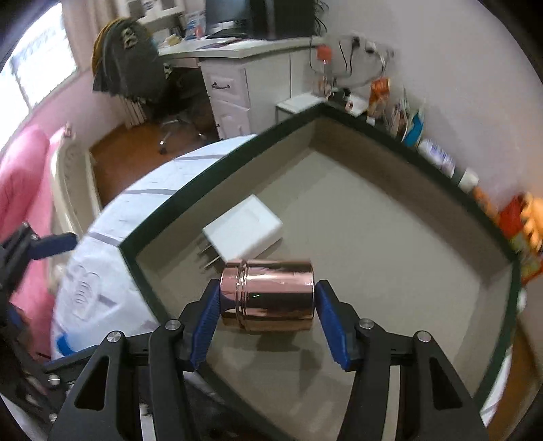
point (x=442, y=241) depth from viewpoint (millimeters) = 160
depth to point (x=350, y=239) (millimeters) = 170
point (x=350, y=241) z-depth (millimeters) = 169
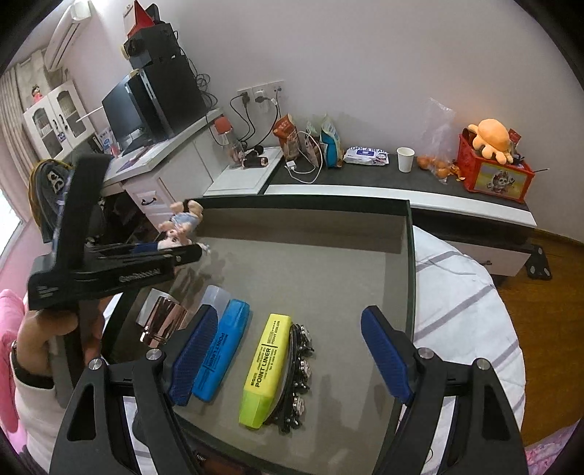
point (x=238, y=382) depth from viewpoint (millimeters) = 173
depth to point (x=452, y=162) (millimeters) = 732
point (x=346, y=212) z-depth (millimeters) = 220
